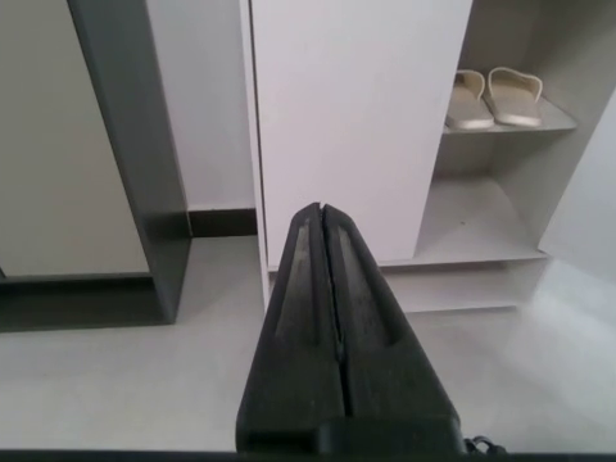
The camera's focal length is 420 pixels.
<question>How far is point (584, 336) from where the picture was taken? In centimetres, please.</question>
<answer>71.9 cm</answer>
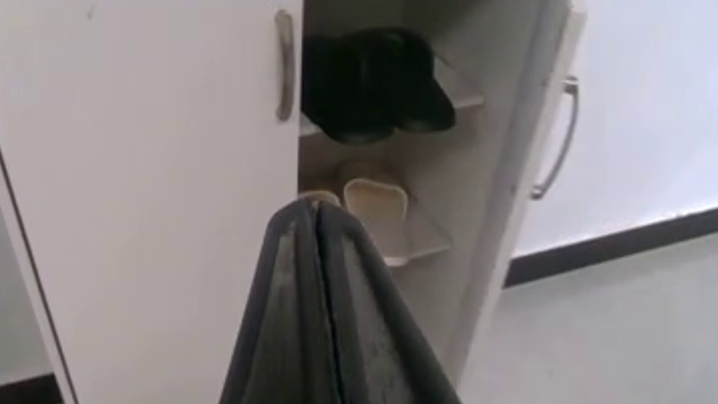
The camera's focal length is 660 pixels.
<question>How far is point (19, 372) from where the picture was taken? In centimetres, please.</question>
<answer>85.8 cm</answer>
